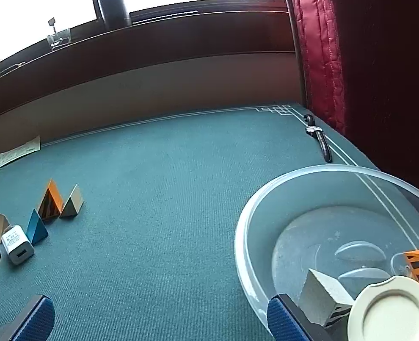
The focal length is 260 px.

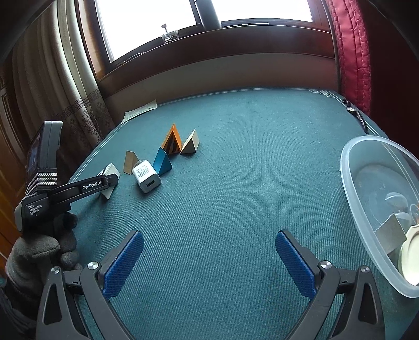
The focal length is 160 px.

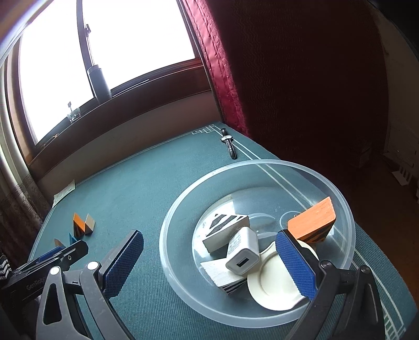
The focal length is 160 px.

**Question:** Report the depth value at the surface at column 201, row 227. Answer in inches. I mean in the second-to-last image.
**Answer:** roughly 6.2 inches

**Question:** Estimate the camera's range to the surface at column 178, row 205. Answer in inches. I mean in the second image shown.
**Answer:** roughly 7.2 inches

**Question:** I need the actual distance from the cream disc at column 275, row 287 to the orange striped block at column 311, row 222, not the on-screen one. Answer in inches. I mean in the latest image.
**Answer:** roughly 2.8 inches

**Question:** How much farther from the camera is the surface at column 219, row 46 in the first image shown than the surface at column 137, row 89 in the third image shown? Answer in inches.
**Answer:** 4.2 inches

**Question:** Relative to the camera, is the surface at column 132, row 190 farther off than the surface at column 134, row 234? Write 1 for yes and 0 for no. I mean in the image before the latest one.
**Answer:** 1

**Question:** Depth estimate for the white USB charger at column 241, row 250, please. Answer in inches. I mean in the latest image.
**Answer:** roughly 5.0 inches

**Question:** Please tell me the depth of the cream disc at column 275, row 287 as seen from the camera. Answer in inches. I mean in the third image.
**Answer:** roughly 4.4 inches

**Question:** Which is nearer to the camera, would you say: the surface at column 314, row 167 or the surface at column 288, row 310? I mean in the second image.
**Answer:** the surface at column 288, row 310

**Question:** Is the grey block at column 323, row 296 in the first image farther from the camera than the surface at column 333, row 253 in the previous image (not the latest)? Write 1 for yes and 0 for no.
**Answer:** 1

